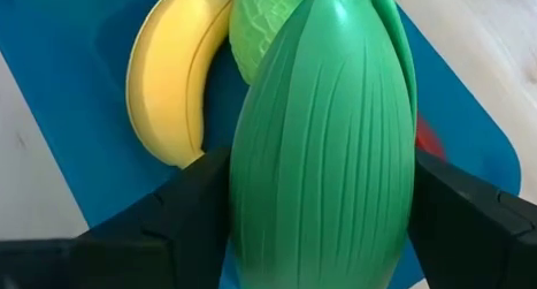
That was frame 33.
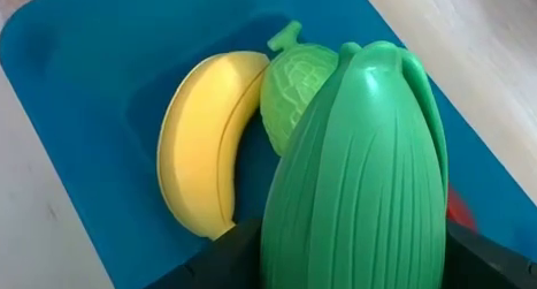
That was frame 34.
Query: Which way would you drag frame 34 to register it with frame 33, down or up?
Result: up
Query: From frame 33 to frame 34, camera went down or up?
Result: up
